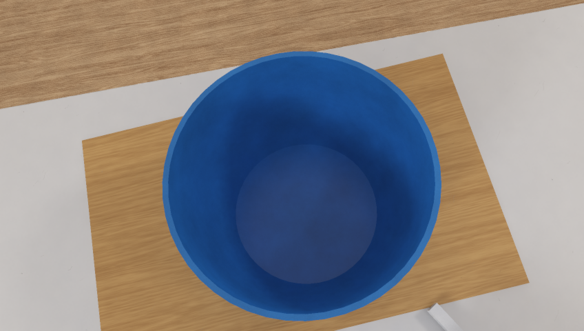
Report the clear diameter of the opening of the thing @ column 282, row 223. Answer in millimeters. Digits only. 218
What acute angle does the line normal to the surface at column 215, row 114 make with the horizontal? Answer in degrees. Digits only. 2
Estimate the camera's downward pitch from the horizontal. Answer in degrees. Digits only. 73
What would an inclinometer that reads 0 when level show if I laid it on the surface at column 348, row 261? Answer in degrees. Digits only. 0
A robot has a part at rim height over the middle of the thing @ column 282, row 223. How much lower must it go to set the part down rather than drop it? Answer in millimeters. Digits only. 150
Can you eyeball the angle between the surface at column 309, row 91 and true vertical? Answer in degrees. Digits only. 7
